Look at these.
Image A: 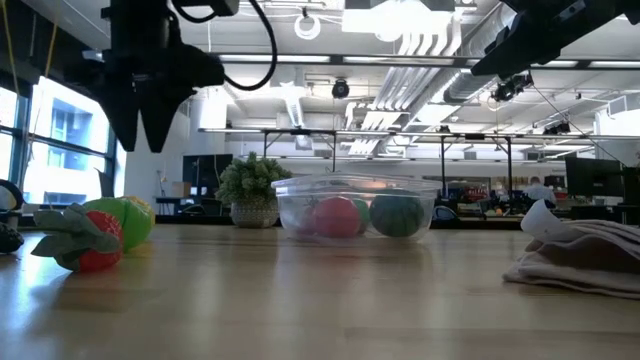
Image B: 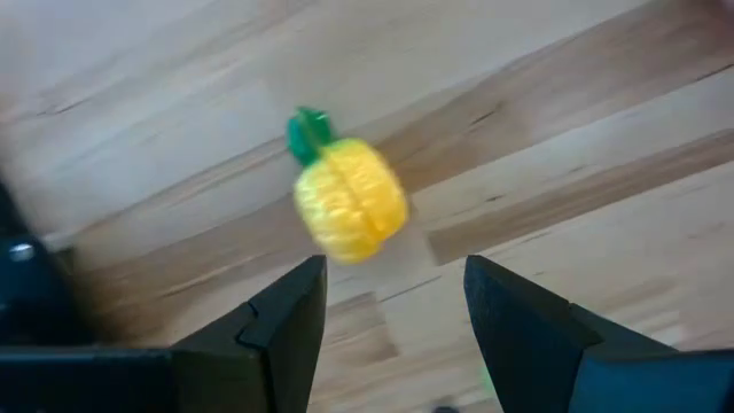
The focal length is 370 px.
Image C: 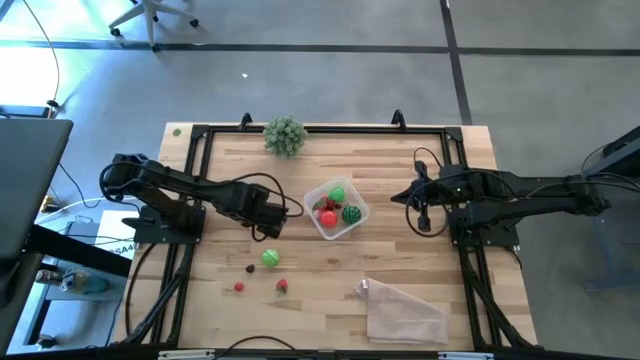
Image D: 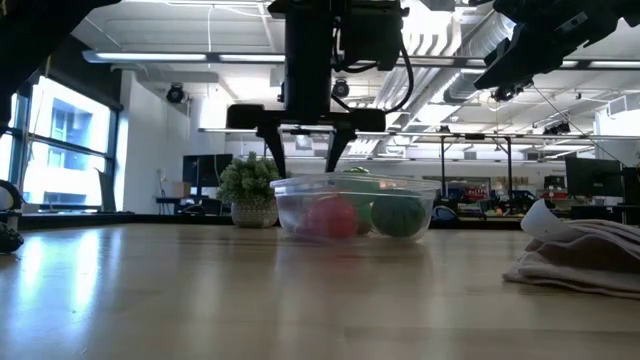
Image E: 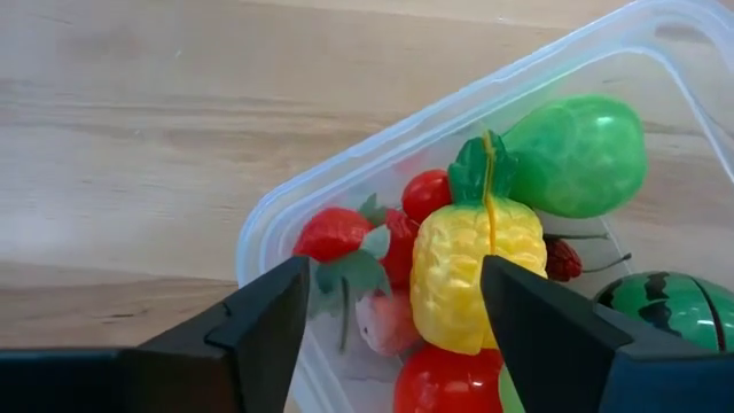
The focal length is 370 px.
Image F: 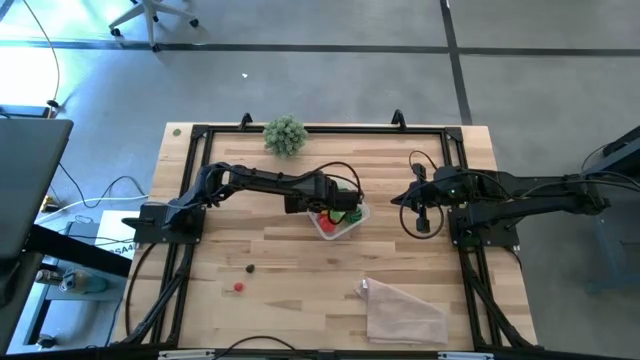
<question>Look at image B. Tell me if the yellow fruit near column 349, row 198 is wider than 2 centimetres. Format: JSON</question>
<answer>{"estimate": true}</answer>
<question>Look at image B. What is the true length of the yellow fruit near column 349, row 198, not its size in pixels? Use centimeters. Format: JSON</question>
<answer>{"estimate_cm": 7.4}</answer>
